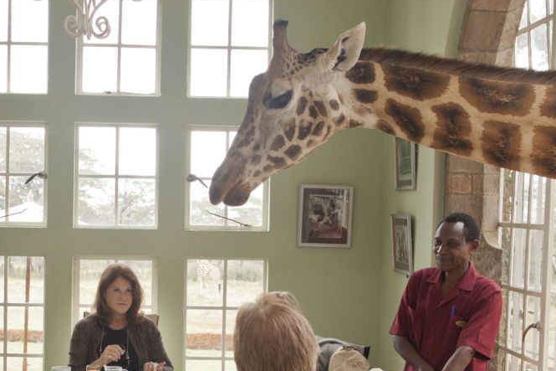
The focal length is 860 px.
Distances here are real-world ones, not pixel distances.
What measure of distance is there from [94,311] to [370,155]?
2.34m

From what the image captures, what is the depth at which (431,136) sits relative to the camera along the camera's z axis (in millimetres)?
3363

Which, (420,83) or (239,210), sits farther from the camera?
(239,210)

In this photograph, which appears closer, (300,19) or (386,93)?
(386,93)

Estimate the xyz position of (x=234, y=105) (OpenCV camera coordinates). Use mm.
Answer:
(-306, -537, 5984)

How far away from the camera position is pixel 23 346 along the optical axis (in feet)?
19.0

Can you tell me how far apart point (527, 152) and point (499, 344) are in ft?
5.14

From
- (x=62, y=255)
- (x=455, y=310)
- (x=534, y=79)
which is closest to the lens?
(x=534, y=79)

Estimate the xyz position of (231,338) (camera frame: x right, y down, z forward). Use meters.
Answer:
(-0.34, 1.10, 6.12)

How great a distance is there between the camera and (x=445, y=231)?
387 centimetres

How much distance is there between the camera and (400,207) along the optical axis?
5.53m

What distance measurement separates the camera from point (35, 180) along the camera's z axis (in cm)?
588

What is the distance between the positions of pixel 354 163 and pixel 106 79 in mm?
1800

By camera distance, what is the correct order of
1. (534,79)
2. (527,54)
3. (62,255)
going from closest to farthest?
(534,79)
(527,54)
(62,255)

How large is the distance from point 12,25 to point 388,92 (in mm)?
3407

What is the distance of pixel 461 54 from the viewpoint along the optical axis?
14.9 ft

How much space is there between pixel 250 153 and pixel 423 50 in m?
1.79

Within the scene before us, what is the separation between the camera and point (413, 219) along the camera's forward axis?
16.9 ft

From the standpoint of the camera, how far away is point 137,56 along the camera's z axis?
6001 millimetres

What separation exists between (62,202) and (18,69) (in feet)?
3.15

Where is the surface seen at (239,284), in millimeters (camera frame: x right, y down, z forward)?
(-272, 692, 6008)

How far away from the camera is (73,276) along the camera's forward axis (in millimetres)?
5833

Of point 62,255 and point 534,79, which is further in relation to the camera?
point 62,255
